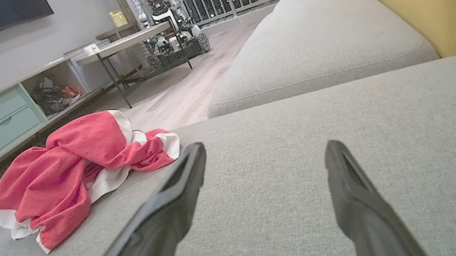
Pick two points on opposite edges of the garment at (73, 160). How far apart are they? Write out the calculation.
Real size ≈ 11.7 cm
Edge pixels: (53, 132), (100, 196)
Apparent size = √((100 - 53)² + (196 - 132)²) = 79 px
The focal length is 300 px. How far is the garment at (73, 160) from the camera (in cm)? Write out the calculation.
Distance from the camera = focal length · real size / apparent size = 300 · 11.7 / 79 = 44.4 cm
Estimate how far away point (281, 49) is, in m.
0.82
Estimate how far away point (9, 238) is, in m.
0.43
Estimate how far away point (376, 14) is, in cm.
88.0
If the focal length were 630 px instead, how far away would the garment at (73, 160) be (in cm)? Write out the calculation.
Distance from the camera = focal length · real size / apparent size = 630 · 11.7 / 79 = 93.3 cm
